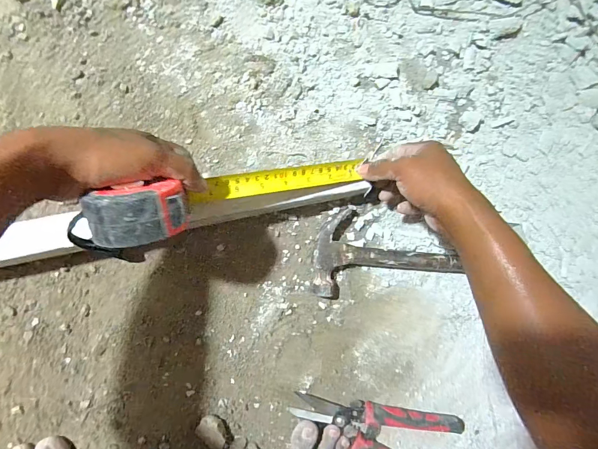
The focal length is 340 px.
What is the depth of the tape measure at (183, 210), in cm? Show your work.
Edges: (66, 231), (369, 182)
True span ≈ 28.2 cm
Span in pixels = √((369 - 66)² + (231 - 182)²) = 307 px
Distance from the camera = focal length × true span / span in pixels = 340 × 28.2 / 307 = 31.2 cm
